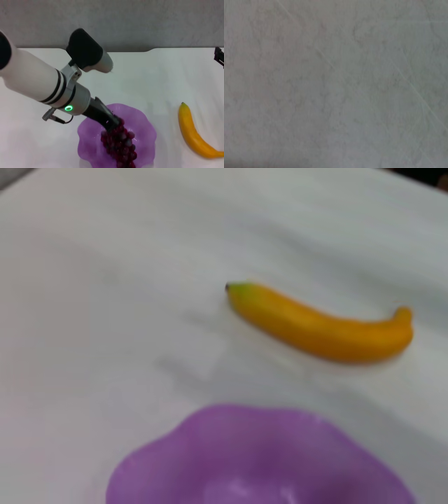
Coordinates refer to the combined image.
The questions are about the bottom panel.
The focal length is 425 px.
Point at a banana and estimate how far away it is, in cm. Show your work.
Position in the image: (322, 326)
Opposite edges: (236, 313), (411, 340)
Span in pixels = √((411 − 236)² + (340 − 313)²) = 177 px
Real span ≈ 16.4 cm
Depth = focal length × real span / span in pixels = 425 × 16.4 / 177 = 39.4 cm
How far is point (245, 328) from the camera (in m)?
0.415
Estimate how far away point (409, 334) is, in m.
0.398
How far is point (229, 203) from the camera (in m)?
0.532
